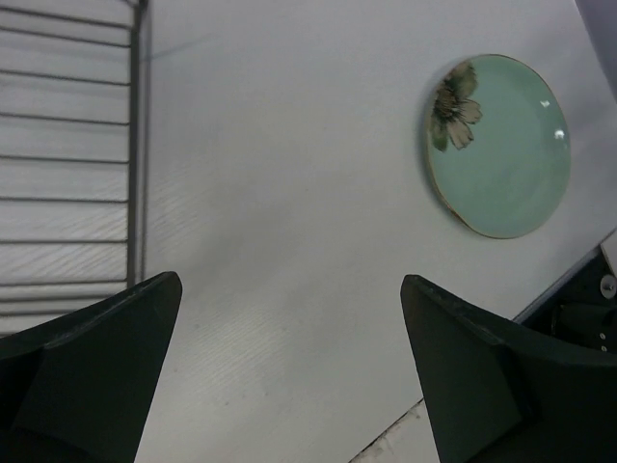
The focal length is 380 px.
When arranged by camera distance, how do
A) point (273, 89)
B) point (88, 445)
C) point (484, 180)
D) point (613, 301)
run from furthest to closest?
point (613, 301) > point (484, 180) > point (273, 89) > point (88, 445)

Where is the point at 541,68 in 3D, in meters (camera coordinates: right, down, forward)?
(0.282, -0.202, 0.443)

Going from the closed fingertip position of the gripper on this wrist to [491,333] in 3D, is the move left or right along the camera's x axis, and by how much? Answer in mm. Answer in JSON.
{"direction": "right", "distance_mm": 49}

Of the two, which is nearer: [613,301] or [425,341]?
[425,341]

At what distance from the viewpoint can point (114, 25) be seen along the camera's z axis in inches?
11.74

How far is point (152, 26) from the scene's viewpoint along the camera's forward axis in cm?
30.9

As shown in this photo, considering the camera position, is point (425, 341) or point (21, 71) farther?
point (21, 71)

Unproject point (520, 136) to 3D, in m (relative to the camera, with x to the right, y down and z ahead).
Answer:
(0.245, -0.115, 0.424)

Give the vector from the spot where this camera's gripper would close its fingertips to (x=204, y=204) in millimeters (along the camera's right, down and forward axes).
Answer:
(-80, -45, 172)

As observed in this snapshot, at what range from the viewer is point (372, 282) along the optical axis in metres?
0.37

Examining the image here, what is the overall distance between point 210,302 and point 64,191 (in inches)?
5.62

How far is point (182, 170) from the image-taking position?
1.036 ft

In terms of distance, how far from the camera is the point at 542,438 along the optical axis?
0.07 meters

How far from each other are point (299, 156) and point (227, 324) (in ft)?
0.54

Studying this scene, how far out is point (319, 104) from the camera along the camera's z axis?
355 mm

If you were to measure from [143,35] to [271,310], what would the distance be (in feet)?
0.84

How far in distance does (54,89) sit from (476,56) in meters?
0.40

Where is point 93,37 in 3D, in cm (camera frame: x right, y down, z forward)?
(-16.6, -15.7, 29.2)

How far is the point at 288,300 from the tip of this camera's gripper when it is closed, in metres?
0.20

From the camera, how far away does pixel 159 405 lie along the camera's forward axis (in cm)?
30.9

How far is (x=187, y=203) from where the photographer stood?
0.32 meters

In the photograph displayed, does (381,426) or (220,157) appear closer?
(220,157)

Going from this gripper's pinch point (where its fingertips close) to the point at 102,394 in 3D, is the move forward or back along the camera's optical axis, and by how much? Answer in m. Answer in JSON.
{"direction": "back", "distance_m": 0.056}

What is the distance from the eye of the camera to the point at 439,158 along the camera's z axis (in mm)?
386

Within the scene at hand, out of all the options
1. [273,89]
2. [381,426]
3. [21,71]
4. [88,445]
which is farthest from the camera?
[381,426]

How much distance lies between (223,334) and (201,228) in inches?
3.67

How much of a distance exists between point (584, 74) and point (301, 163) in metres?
0.40
